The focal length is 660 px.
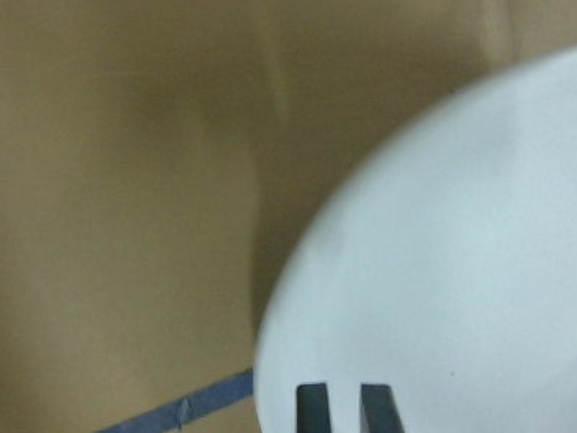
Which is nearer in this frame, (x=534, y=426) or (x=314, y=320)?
(x=314, y=320)

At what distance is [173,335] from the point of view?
0.209 m

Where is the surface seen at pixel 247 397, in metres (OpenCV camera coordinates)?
(-0.014, 0.061, 0.227)

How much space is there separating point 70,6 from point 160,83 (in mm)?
31

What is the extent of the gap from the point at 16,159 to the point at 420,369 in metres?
0.150

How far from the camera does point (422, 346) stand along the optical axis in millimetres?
232

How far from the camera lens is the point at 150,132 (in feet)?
0.617

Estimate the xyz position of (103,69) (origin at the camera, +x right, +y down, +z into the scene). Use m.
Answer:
(-0.050, -0.040, 0.178)

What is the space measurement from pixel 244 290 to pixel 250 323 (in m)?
0.012

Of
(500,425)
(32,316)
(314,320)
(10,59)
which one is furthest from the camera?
(500,425)

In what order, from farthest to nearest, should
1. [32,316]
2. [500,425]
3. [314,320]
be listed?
[500,425]
[314,320]
[32,316]

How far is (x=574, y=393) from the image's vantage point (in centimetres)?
26.8

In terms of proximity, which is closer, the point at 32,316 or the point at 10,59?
the point at 10,59

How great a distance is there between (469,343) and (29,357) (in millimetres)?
148

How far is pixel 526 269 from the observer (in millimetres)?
241

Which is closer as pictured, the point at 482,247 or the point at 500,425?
the point at 482,247

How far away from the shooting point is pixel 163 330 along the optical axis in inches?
8.17

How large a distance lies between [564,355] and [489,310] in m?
0.047

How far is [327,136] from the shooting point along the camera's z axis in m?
0.208

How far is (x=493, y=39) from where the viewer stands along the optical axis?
8.64 inches

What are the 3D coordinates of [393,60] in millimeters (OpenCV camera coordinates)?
(33, -50, 208)

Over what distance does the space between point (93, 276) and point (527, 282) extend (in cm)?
15.3

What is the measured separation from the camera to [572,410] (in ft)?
0.885
